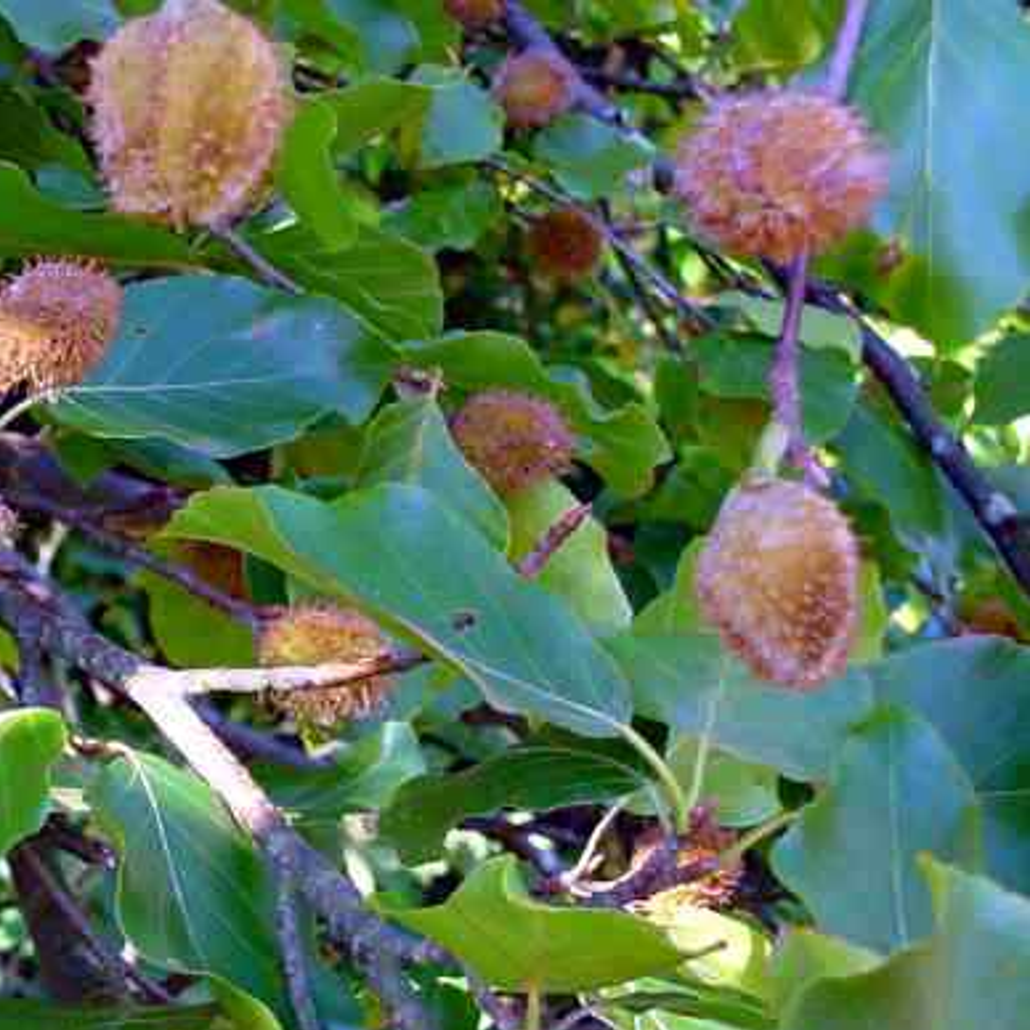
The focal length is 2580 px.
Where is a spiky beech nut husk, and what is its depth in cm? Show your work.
Pixel: (781, 582)
Opposite edges: (760, 479), (805, 688)
Size in the image = √((805 - 760)² + (688 - 479)²) = 214 px
Real size ≈ 2.6 cm
Distance from the camera = focal length · real size / size in the image = 2580 · 2.6 / 214 = 31.3 cm
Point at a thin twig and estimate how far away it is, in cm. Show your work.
Pixel: (293, 675)
Opposite edges: (179, 686), (423, 662)
Size in the image = √((423 - 179)² + (686 - 662)²) = 245 px
Real size ≈ 3.3 cm
Distance from the camera = focal length · real size / size in the image = 2580 · 3.3 / 245 = 34.8 cm
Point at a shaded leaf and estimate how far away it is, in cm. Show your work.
Pixel: (426, 590)
Opposite edges: (197, 495), (627, 696)
Size in the image = √((627 - 197)² + (696 - 495)²) = 475 px
Real size ≈ 6.4 cm
Distance from the camera = focal length · real size / size in the image = 2580 · 6.4 / 475 = 34.8 cm
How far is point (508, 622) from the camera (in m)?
0.351
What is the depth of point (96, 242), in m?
0.410
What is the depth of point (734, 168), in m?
0.332
